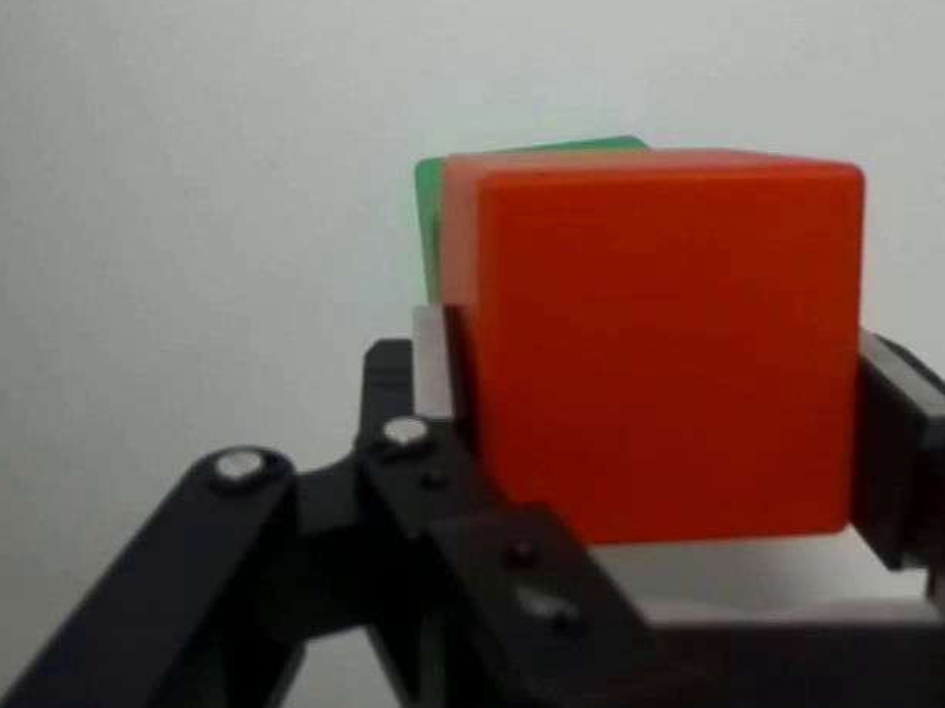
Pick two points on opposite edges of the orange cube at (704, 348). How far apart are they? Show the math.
Physical size ≈ 6.1 cm
Endpoints: (421, 336), (858, 356)
Size in the image = √((858 − 421)² + (356 − 336)²) = 437 px
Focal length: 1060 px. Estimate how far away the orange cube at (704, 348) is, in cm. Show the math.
Distance from the camera = focal length × physical size / size in the image = 1060 × 6.1 / 437 = 14.8 cm
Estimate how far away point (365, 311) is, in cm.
23.8
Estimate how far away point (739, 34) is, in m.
0.226
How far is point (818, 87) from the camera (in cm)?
23.0
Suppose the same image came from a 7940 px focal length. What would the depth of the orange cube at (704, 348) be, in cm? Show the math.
Distance from the camera = focal length × physical size / size in the image = 7940 × 6.1 / 437 = 110.8 cm
